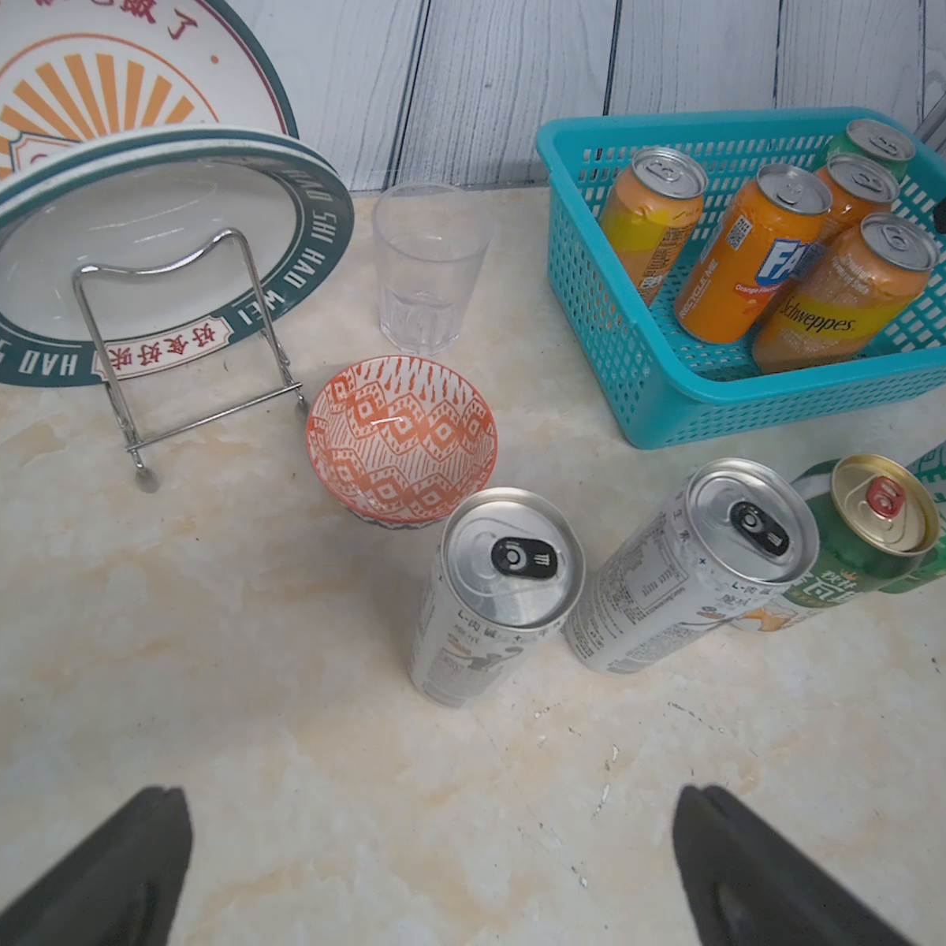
1. In comparison with the bowl at pixel (400, 422), is the end orange can at pixel (773, 218) positioned left or right in the photo?
a: right
b: left
a
2. Horizontal direction for moving the white can at pixel (726, 546) to the bowl at pixel (400, 422)? (left/right)
a: left
b: right
a
3. When the bowl at pixel (400, 422) is moved to the end orange can at pixel (773, 218), is the motion up or down in the image?
a: down
b: up
b
4. If the robot picked up the white can at pixel (726, 546) and carried it over to the end orange can at pixel (773, 218), would it move up or down in the image?
a: up
b: down
a
5. The white can at pixel (726, 546) is fixed. To meet it, should the bowl at pixel (400, 422) go farther from the camera or closer to the camera? Choose one of those two.
a: closer
b: farther
a
6. Is the 0.03 m opening of the gripper wide enough for the end orange can at pixel (773, 218)?
a: No
b: Yes
a
7. Along the camera's depth axis, is the white can at pixel (726, 546) farther or closer than the end orange can at pixel (773, 218)?
a: closer
b: farther
a
